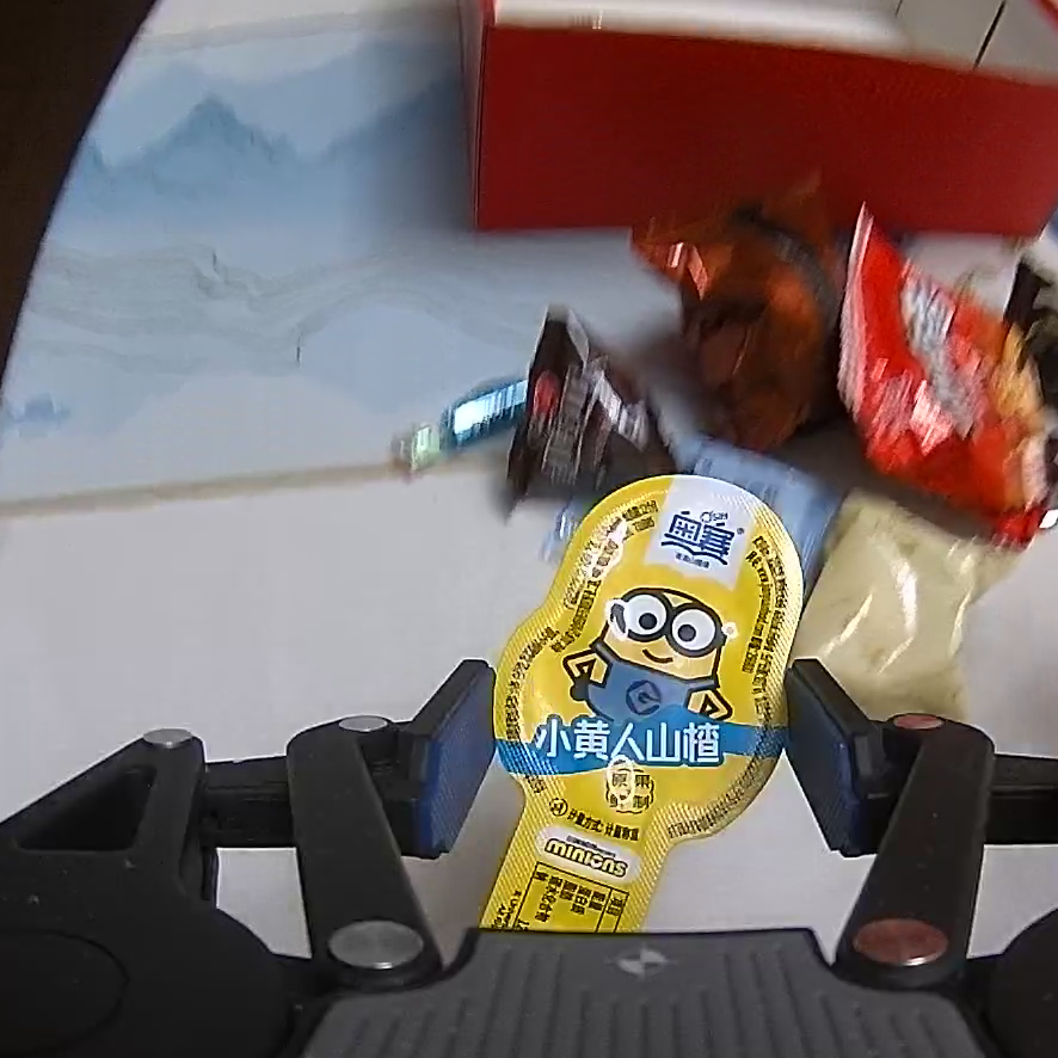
1. What distance is the brown foil packet near column 758, row 272 from the camera at?
1) 131.2 cm
2) 48.1 cm
3) 29.2 cm
4) 79.5 cm
3)
2. If I drew a straight line from the red box near column 732, row 84 to the brown foil packet near column 758, row 272, how long would it be?
1) 7.7 cm
2) 3.2 cm
3) 5.0 cm
1)
3. In this picture, how far from the camera is the yellow pouch near column 639, row 714?
1) 5.0 cm
2) 26.0 cm
3) 15.1 cm
4) 8.7 cm
3)
4. Quick check: width of the brown foil packet near column 758, row 272?
1) 11.2 cm
2) 6.1 cm
3) 3.3 cm
2)
5. What distance separates the red box from the camera?
1) 50.9 cm
2) 30.5 cm
3) 84.7 cm
2)
